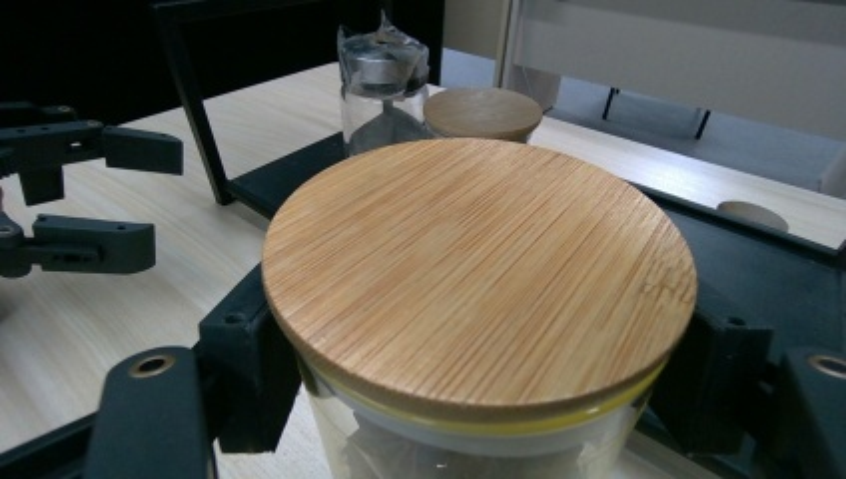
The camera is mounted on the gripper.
Measured across, the round bamboo lid comes to 5.5 cm.
The scene depth at the round bamboo lid is 5.6 cm.
